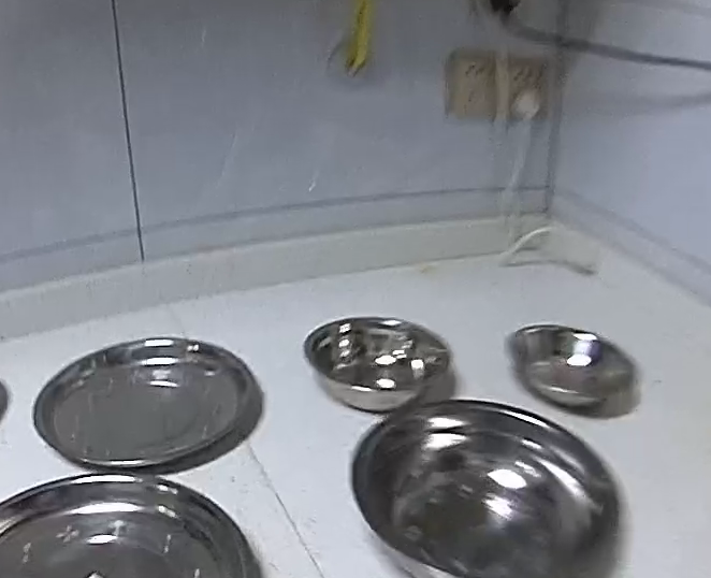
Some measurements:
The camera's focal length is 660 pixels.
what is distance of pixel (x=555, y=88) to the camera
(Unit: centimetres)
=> 89.4
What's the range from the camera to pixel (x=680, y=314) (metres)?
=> 0.754
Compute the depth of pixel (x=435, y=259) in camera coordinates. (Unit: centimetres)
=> 88.7
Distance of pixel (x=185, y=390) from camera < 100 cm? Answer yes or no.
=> yes
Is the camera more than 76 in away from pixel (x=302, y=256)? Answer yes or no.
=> no
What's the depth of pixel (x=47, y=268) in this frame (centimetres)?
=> 67.0
